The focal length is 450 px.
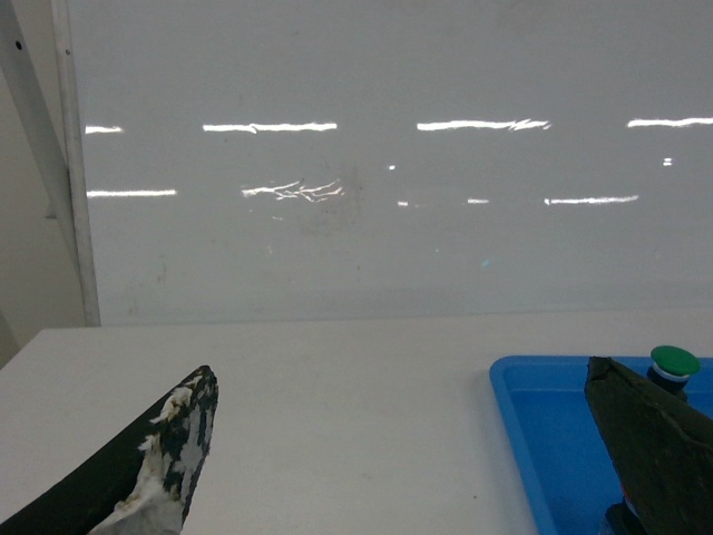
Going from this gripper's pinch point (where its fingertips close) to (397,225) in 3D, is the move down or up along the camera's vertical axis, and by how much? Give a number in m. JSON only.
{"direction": "up", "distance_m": 0.097}

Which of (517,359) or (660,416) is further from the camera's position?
(517,359)

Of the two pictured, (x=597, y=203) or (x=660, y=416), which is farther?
(x=597, y=203)

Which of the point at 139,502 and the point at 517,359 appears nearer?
the point at 139,502

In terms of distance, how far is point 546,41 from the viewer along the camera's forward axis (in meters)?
0.559

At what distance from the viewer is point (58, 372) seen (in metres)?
0.529

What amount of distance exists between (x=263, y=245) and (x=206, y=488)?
314 mm

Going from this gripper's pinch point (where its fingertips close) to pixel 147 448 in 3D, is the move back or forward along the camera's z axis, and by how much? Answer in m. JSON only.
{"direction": "back", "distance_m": 0.028}

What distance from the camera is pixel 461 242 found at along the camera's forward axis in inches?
24.19

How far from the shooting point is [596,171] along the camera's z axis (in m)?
0.601

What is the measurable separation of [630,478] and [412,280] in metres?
0.537

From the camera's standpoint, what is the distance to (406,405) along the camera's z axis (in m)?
0.474

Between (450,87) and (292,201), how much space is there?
0.811 ft

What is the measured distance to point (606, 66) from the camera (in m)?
0.568

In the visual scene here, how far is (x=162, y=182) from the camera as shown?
581 millimetres

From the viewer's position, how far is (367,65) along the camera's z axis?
1.820 feet

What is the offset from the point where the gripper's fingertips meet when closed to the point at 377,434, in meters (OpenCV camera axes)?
(-0.001, 0.127, 0.342)

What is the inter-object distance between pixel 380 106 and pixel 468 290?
0.894 feet

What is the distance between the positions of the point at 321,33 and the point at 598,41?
34.6 cm

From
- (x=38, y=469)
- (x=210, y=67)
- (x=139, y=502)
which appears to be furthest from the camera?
(x=210, y=67)

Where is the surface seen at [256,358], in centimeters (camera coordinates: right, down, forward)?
(-13.6, 9.3, 54.5)

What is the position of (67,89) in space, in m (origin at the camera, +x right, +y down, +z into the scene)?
(-0.373, -0.238, 0.552)

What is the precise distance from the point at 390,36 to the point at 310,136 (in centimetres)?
15.6

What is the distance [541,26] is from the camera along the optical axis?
55.4 centimetres

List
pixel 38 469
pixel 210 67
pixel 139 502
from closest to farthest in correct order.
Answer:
pixel 139 502 → pixel 38 469 → pixel 210 67

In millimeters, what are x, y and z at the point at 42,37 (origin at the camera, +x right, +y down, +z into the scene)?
(-406, -304, 556)

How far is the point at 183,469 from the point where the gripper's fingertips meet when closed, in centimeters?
4.8
